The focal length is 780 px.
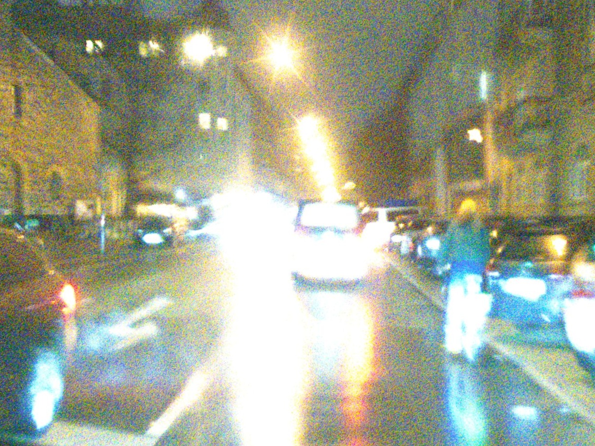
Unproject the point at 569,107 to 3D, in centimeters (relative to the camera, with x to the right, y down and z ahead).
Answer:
(1026, -414, 2896)

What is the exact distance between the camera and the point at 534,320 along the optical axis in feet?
31.1

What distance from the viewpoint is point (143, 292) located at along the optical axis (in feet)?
52.1

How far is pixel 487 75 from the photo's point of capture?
153ft

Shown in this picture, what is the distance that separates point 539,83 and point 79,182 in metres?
23.8

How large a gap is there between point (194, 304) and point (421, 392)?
727 cm

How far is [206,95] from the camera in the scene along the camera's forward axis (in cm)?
7681

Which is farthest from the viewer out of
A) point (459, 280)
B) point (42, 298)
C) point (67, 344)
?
point (459, 280)

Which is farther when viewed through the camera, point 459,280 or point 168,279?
point 168,279

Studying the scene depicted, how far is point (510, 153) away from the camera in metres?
35.7

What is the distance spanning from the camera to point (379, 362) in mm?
8431

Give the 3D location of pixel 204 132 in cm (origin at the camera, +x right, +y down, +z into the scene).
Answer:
(-898, -841, 7668)

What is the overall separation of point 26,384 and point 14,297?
0.70 metres

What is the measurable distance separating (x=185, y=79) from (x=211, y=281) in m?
61.6

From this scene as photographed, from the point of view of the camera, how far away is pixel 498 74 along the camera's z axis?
44.0m

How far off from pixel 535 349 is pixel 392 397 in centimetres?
281

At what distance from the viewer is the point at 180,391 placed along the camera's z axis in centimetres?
708

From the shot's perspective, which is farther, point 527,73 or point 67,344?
point 527,73

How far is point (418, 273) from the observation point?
19.6 m

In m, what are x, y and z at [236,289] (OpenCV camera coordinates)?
(-1.28, 1.34, 16.66)

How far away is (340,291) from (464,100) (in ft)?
130

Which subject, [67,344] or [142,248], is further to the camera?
[142,248]

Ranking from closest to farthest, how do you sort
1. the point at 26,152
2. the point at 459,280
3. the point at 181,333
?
the point at 459,280 < the point at 181,333 < the point at 26,152
